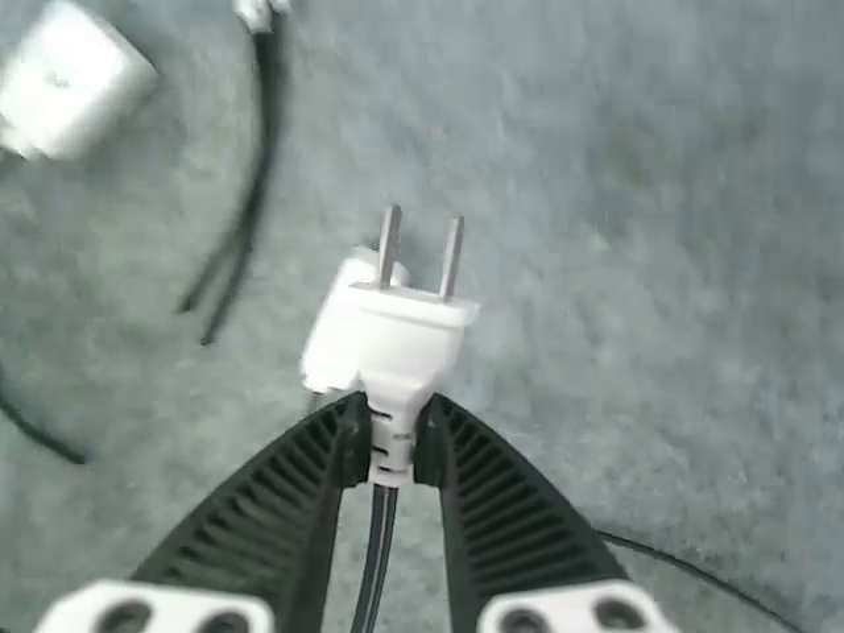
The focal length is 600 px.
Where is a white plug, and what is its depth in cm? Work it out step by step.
Pixel: (412, 329)
Edges: (358, 327), (452, 364)
Apparent size = √((452 - 358)² + (364 - 327)²) = 101 px
Real size ≈ 1.9 cm
Distance = focal length · real size / apparent size = 600 · 1.9 / 101 = 11.3 cm
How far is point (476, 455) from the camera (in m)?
0.109
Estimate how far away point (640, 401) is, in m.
0.251
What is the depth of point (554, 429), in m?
0.255
